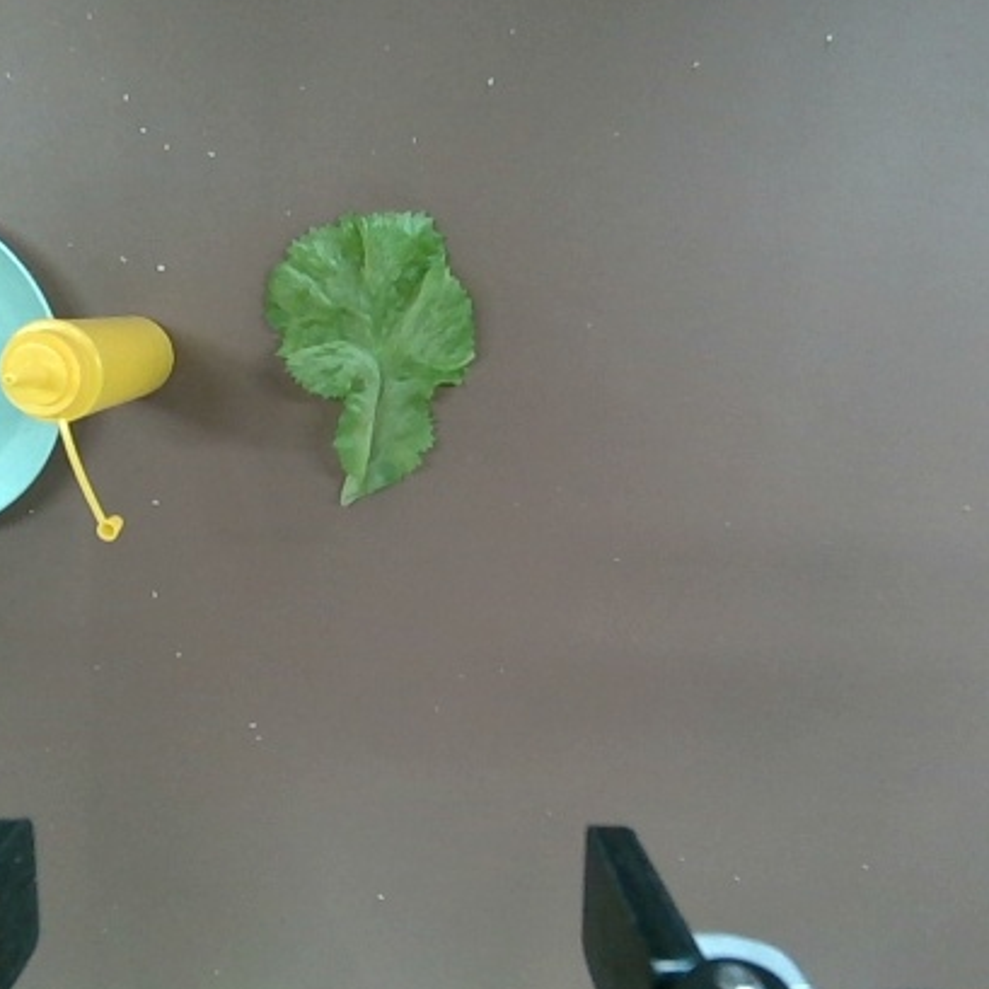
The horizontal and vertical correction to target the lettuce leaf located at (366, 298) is 0.006 meters to the right and 0.136 meters up.
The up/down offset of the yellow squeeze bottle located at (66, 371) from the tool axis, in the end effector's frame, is 0.090 meters up.
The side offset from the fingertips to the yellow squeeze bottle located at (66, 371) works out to 0.126 meters to the left.
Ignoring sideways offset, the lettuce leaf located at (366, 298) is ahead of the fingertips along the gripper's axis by 0.397 meters.
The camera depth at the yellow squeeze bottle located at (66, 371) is 0.414 meters.
